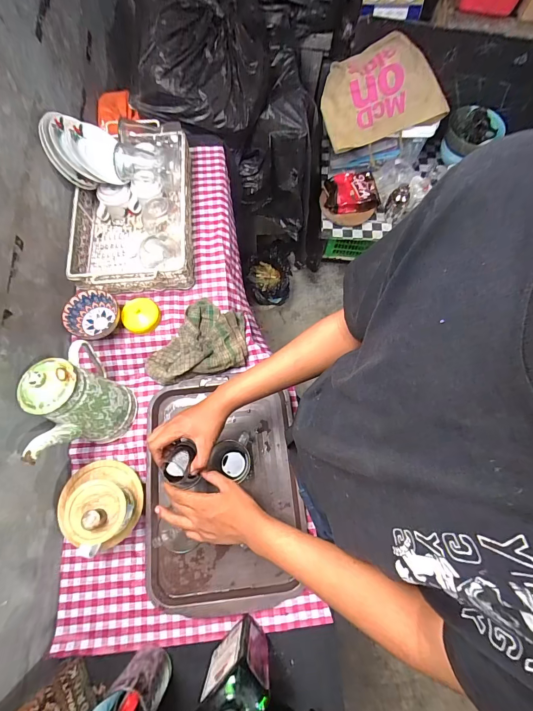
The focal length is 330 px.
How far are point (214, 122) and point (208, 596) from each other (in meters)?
1.126

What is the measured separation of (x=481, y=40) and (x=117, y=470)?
1746mm

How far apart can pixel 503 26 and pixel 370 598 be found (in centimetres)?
180.9

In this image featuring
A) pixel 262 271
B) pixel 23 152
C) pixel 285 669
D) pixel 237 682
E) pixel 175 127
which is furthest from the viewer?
pixel 262 271

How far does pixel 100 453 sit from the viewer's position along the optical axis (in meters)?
0.689

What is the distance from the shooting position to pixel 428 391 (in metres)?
0.241

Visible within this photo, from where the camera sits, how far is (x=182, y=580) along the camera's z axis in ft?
2.031

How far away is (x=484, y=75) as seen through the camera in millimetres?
1196

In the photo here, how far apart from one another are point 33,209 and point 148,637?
83.9 centimetres

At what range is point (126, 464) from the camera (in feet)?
2.207

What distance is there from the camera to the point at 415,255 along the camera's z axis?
0.270 meters

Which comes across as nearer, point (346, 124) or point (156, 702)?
point (156, 702)

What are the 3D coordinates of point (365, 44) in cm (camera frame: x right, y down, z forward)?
(34.2, -107.2, 113.8)

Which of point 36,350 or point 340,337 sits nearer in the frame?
point 340,337

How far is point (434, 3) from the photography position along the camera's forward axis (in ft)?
3.937

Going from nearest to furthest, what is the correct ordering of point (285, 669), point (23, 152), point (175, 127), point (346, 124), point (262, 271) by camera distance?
1. point (285, 669)
2. point (23, 152)
3. point (175, 127)
4. point (346, 124)
5. point (262, 271)

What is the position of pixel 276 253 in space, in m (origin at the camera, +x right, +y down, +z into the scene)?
(0.048, -0.472, 1.532)

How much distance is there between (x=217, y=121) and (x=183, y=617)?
3.824 ft

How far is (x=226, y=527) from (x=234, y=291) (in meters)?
0.520

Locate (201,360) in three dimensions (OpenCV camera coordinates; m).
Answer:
(-0.140, 0.011, 0.713)

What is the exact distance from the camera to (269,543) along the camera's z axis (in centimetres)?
44.8

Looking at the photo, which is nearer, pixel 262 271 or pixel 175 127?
pixel 175 127

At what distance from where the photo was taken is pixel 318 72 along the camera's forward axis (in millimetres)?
1350
